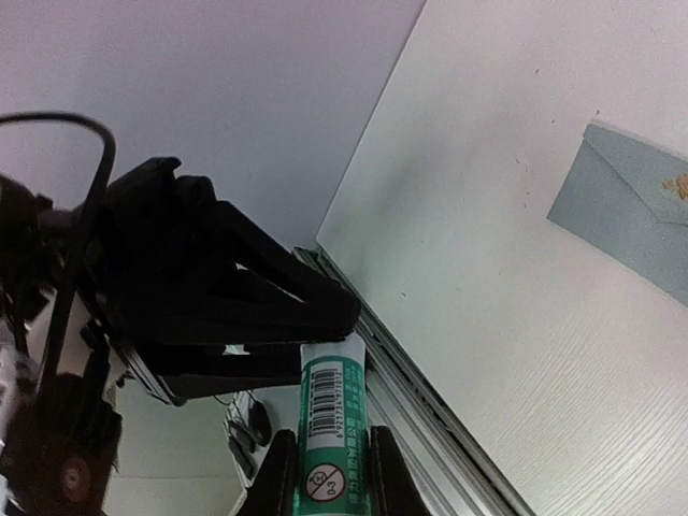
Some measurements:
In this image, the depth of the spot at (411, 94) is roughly 0.541m.
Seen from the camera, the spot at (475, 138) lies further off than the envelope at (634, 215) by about 0.171m.
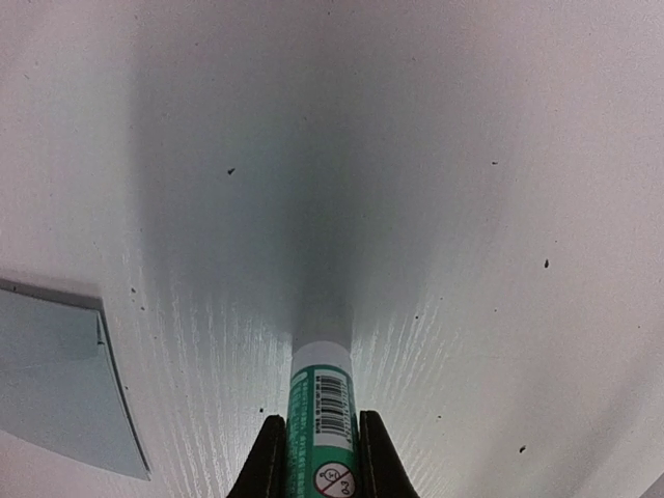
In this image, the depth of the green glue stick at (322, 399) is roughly 0.088m.
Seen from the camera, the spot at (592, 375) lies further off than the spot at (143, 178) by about 0.040m.
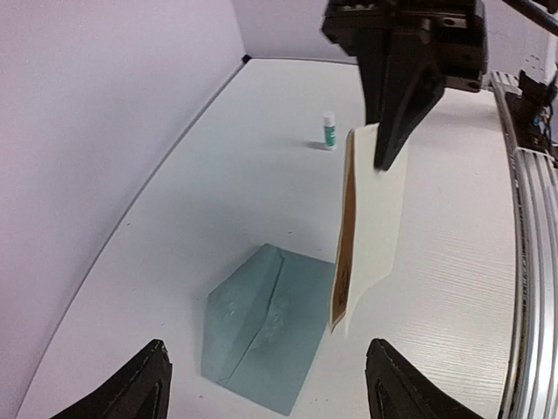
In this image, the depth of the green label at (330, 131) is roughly 0.515m.
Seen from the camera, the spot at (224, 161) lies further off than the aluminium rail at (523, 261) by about 0.243m.
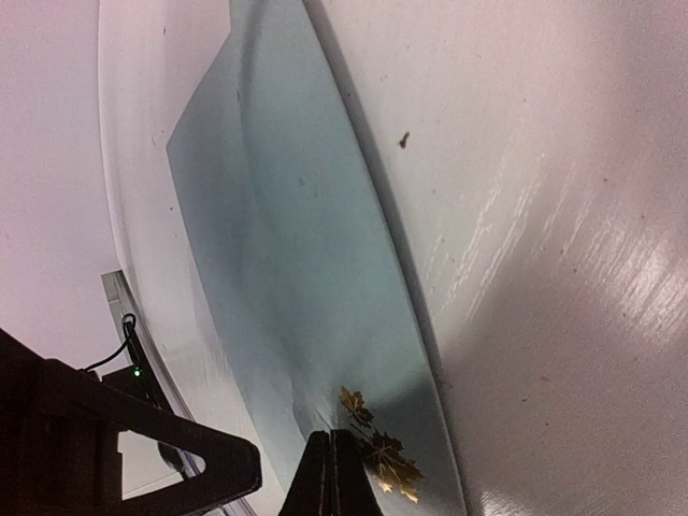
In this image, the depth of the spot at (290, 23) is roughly 0.068m.
